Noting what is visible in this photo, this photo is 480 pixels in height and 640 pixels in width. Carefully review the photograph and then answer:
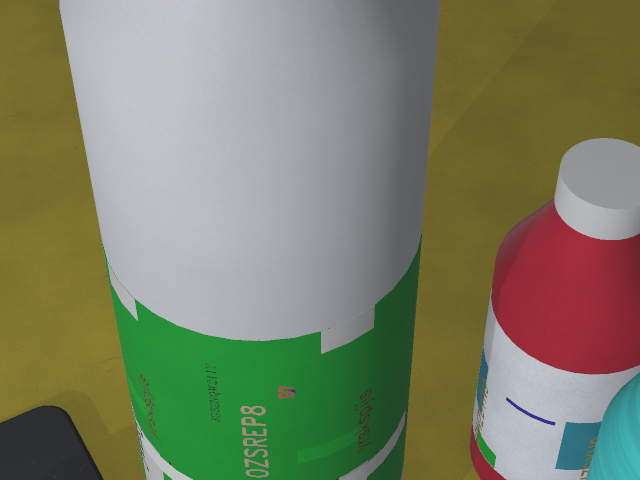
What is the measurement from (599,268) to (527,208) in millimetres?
189

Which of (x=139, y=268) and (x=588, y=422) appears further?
(x=588, y=422)

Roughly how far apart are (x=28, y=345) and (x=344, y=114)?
0.925ft

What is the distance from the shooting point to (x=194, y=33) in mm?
270

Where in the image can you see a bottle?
[561,321]

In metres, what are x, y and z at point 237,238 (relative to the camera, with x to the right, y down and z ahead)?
(-0.019, 0.000, 0.303)

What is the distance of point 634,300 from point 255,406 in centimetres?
12.3

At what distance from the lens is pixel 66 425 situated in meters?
0.490

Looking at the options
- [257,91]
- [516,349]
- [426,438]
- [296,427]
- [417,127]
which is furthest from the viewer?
[426,438]

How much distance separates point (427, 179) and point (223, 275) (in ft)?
0.947

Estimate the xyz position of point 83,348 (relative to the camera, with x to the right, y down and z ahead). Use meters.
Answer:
(-0.095, 0.043, 0.526)

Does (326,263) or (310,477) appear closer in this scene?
(326,263)

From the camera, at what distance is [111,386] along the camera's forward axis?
1.682ft

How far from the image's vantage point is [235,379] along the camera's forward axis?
0.343 meters

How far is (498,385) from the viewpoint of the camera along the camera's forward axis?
43.9 cm

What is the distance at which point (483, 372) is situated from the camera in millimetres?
451

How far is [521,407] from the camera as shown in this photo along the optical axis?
0.434m

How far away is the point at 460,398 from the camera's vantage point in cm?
50.9
